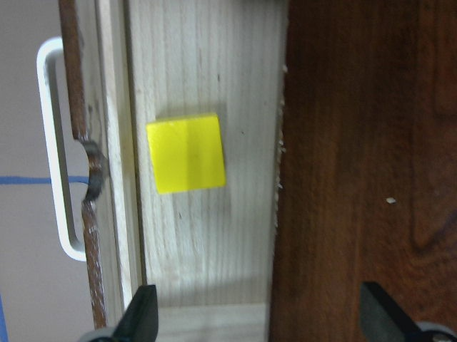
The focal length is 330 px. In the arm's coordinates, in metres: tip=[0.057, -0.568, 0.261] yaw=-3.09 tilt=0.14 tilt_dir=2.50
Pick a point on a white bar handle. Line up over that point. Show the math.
White bar handle: at (51, 49)
Going straight down, the gripper lands at: (229, 207)
Offset right in the picture ≈ -0.119 m
Offset up in the picture ≈ 0.129 m
Picture right, in the arm's axes = (cos(yaw), sin(yaw)) = (cos(-3.09), sin(-3.09)) = (-0.999, -0.052)
Picture up, in the arm's axes = (-sin(yaw), cos(yaw)) = (0.052, -0.999)
Move = offset right * picture right + offset up * picture up = -0.119 * (-0.999, -0.052) + 0.129 * (0.052, -0.999) = (0.126, -0.123) m
Goal = tip + move = (0.057, -0.568) + (0.126, -0.123) = (0.183, -0.691) m
Length of the move = sqrt(0.126^2 + (-0.123)^2) = 0.176 m
Already lined up (within 0.02 m)? 0.176 >= 0.02, so no
